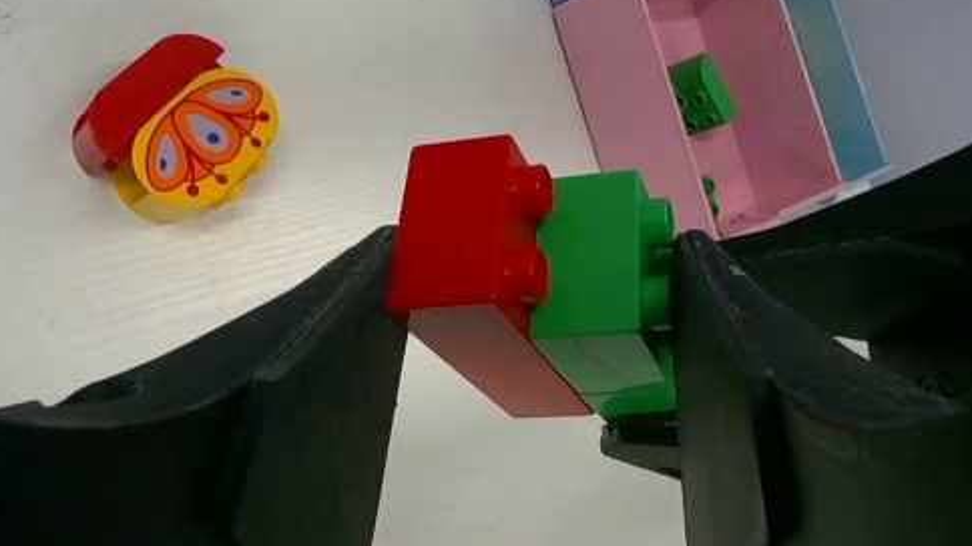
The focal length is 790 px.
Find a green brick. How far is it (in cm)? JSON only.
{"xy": [703, 101], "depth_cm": 51.0}
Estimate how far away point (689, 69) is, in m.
0.52
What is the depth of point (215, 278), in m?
0.32
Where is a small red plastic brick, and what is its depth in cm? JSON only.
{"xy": [129, 101], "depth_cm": 28.4}
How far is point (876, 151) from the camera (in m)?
0.57
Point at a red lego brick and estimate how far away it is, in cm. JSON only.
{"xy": [468, 276], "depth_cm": 12.2}
